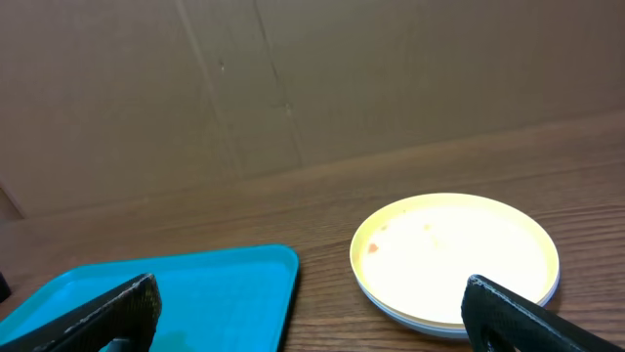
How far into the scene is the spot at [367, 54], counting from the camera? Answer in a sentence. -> I'd say 54.1 cm.
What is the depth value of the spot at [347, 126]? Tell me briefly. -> Roughly 60.3 cm.
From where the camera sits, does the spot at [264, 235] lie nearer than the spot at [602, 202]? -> no
